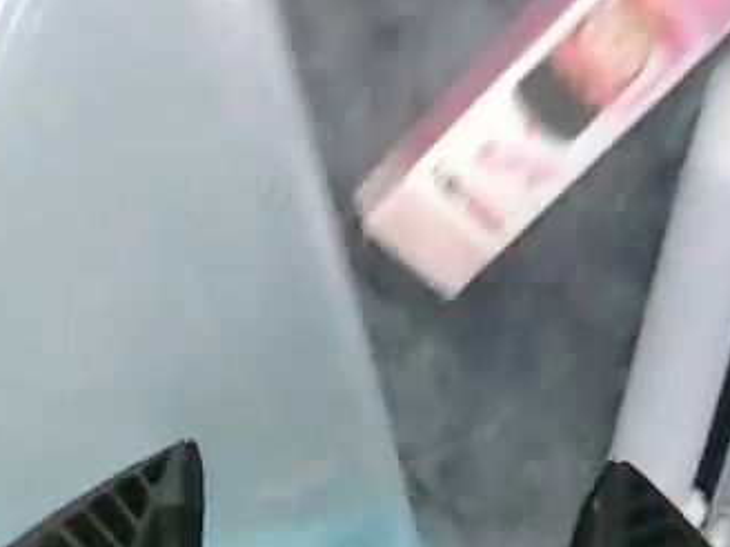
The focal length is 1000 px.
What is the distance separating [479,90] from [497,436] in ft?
0.183

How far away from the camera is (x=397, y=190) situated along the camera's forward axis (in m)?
0.125

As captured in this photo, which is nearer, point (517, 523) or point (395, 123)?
point (395, 123)

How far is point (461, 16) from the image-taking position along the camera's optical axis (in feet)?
0.435

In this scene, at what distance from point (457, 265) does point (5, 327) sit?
0.213 feet

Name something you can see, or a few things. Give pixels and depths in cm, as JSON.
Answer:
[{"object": "white pen", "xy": [706, 261], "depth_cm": 14.2}, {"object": "pink box", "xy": [602, 52], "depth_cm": 12.3}]

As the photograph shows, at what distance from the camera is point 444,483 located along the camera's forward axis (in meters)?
0.156

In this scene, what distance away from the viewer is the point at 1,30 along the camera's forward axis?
127mm

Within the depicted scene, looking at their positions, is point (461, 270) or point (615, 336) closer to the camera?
point (461, 270)

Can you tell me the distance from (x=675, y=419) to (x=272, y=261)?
6.3 centimetres

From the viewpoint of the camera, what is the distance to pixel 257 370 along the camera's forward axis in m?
0.146

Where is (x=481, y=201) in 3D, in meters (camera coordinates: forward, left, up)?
(0.127, -0.014, 0.009)

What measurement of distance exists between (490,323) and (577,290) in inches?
0.52

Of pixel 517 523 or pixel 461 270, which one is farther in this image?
pixel 517 523

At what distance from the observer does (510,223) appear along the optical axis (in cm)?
12.8

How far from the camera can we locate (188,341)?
0.472 feet

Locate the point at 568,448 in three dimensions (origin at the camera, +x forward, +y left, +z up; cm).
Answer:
(15.6, -3.1, -2.7)

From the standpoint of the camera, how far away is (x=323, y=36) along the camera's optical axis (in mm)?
131
